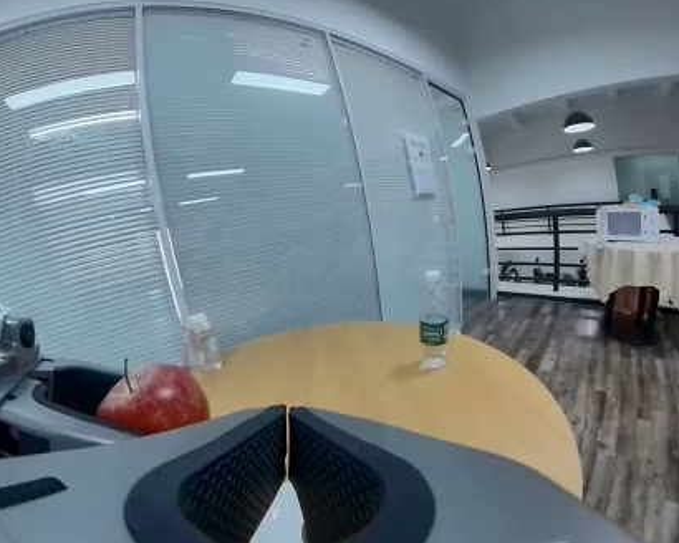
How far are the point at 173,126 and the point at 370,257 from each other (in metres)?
1.178

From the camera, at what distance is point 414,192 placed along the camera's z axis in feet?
5.725

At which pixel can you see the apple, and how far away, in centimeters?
(154, 399), 10.6 centimeters

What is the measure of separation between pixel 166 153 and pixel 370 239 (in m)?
1.111

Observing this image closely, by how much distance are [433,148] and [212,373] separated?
215.3cm

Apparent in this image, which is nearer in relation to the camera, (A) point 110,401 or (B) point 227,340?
(A) point 110,401

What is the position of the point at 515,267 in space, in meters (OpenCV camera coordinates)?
(2.245, -0.068, 2.974)

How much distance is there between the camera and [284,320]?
44.02 inches

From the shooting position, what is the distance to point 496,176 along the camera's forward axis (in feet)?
13.470

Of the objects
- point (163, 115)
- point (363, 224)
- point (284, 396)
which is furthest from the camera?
point (363, 224)

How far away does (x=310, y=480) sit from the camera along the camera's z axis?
0.081 m

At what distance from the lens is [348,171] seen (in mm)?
1343

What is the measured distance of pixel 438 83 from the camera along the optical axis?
6.847 feet

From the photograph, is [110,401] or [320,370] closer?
[110,401]

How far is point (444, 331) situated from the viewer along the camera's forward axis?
547 mm

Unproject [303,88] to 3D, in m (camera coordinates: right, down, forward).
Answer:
(-0.150, -0.960, 1.147)

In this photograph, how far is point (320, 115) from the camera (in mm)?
1215

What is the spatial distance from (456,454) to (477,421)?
433mm
